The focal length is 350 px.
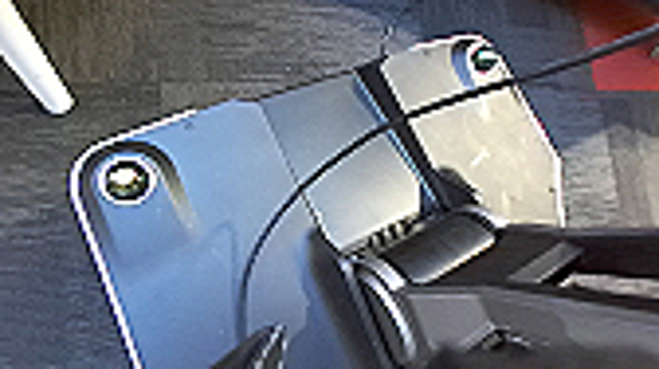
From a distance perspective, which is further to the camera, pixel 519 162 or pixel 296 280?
pixel 519 162

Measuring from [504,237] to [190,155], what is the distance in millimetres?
359

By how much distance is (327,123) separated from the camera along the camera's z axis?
51.6cm

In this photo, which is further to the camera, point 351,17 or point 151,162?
point 351,17

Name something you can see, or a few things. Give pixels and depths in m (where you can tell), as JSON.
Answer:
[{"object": "thin black cable", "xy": [323, 166]}, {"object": "glossy dark plate", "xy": [225, 225], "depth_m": 0.396}]

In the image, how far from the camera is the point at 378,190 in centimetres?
49.6

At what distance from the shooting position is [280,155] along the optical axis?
17.19 inches

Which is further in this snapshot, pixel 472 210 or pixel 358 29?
pixel 358 29

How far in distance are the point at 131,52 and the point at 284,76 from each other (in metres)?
0.29

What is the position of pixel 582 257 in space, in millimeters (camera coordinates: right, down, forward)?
(211, 51, 286)

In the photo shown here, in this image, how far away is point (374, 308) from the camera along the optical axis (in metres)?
0.37

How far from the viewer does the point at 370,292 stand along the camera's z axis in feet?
1.21

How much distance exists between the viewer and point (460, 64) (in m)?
0.56

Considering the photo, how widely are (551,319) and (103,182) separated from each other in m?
0.41

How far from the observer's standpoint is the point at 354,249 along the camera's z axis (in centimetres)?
45.9

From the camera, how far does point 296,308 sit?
399mm

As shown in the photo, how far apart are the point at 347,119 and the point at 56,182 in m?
0.48

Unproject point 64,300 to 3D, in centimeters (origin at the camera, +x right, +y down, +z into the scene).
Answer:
(-40.7, 16.6, 54.7)
